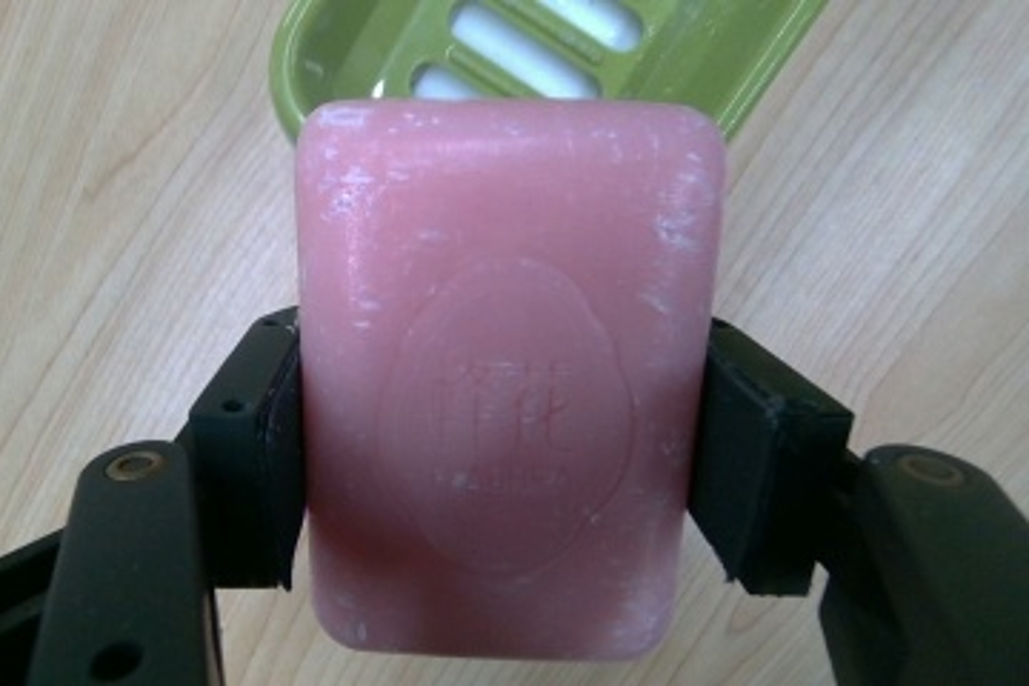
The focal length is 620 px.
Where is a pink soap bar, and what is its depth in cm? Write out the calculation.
Position in the image: (510, 221)
Endpoints: (304, 380), (698, 380)
Apparent size = 698 - 304 = 394 px
Actual size ≈ 4.8 cm
Distance from the camera = focal length · actual size / apparent size = 620 · 4.8 / 394 = 7.6 cm
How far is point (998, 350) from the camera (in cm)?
16.7
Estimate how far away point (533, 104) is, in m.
0.070
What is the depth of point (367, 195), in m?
0.069
